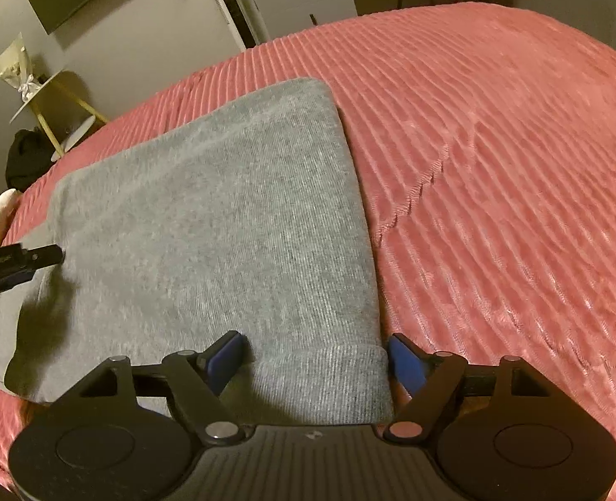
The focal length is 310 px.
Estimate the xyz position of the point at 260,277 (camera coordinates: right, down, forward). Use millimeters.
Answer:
(-25, 14, 164)

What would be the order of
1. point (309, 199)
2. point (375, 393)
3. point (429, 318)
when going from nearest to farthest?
point (375, 393) < point (429, 318) < point (309, 199)

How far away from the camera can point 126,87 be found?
4.892ft

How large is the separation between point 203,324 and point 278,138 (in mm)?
140

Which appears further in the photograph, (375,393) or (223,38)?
(223,38)

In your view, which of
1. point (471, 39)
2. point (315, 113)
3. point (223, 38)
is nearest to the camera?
point (315, 113)

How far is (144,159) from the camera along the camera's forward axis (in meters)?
0.267

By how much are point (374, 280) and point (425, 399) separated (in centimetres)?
8.9

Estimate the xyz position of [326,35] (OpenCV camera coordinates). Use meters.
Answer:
(0.024, -0.301, 0.363)

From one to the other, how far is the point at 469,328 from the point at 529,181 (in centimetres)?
11.2

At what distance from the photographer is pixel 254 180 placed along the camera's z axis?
0.672ft

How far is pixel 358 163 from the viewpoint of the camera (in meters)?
0.203

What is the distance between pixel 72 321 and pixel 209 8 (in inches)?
69.70

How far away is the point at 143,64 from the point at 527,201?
6.532ft

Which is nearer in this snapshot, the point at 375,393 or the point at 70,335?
the point at 375,393

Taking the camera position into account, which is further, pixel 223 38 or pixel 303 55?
pixel 223 38

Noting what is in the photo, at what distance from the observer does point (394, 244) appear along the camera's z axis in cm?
16.6

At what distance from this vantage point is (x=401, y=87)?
0.784ft

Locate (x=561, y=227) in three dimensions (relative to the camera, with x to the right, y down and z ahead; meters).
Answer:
(0.152, -0.016, 0.142)

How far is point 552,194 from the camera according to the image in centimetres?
15.5

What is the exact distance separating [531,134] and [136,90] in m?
2.032

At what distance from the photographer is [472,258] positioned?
0.491 feet

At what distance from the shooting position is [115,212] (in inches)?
9.65
